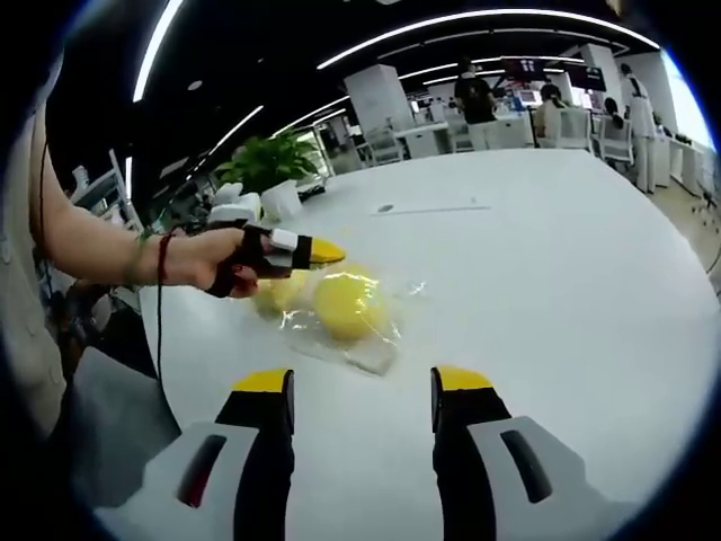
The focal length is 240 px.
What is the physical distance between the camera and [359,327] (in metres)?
0.255

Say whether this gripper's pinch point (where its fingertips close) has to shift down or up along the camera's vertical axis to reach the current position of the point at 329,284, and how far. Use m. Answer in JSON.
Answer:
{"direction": "up", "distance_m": 0.035}

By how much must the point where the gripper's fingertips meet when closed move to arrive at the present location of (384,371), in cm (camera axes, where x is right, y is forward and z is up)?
(1.1, 8.5, -4.5)

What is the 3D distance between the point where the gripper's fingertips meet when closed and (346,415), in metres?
0.099

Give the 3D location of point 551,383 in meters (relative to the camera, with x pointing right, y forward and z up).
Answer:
(0.156, 0.131, -0.096)

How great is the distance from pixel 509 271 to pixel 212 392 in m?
0.423

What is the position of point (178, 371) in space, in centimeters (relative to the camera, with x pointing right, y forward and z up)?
(-32.7, 30.0, -18.6)

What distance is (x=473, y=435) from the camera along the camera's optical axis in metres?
0.051

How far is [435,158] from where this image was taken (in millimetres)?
923

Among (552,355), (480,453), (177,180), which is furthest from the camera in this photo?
(177,180)

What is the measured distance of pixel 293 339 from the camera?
0.957ft

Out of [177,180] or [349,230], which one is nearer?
[349,230]

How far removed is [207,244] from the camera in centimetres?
22.9

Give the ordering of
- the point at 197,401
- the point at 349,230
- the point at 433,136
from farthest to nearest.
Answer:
the point at 433,136 > the point at 349,230 > the point at 197,401

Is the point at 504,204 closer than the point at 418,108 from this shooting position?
Yes

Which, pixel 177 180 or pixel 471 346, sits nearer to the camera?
pixel 471 346

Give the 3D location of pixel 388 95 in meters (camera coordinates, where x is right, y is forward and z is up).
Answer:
(0.599, 4.381, 3.922)

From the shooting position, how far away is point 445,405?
0.072 meters

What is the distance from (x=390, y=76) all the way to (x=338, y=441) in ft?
20.478

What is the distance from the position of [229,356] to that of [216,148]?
6581 millimetres

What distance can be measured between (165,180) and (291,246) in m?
6.665

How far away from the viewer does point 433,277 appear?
0.302 m

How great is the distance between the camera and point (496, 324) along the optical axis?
0.679 feet

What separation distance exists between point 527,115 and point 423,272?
3655mm

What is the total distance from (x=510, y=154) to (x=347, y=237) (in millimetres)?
701

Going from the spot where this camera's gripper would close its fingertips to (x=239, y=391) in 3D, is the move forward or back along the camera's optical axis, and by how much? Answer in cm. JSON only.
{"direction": "back", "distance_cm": 5.0}

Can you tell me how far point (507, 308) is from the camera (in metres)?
0.216
